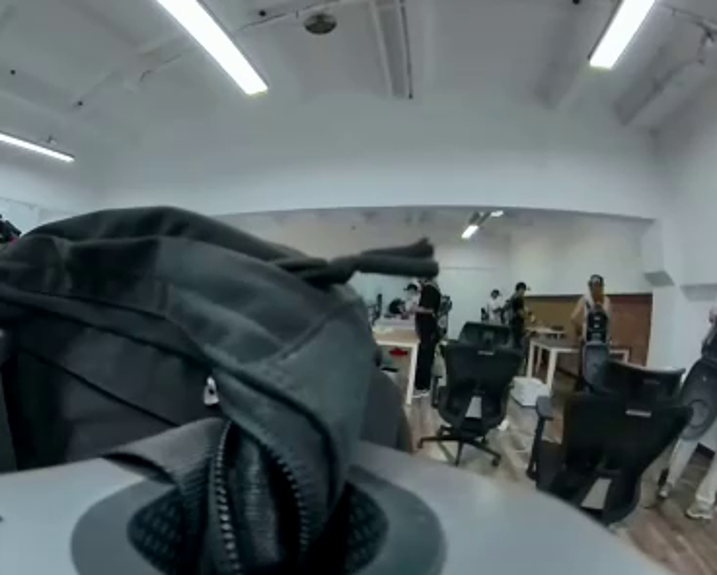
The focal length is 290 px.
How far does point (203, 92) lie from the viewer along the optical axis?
2956 millimetres

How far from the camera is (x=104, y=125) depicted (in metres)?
3.04

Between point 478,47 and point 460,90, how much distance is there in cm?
62.8

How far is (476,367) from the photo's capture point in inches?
78.91

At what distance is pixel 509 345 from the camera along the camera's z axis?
1.93 meters

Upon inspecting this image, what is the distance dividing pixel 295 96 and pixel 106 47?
91.48 inches

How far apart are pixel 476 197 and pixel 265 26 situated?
2.66 meters

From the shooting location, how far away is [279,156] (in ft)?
10.93

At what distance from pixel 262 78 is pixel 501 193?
2.52 metres

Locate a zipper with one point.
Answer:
[223, 513]

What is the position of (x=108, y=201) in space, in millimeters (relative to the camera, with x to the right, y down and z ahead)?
(-4185, -1525, 3697)

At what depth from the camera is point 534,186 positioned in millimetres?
2947

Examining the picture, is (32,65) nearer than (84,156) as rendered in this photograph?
Yes

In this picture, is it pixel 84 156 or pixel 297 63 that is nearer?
pixel 297 63

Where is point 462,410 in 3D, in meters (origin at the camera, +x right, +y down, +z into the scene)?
(0.776, 0.867, 2.083)

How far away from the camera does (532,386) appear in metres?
3.70

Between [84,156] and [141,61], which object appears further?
[84,156]

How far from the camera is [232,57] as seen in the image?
1608 mm
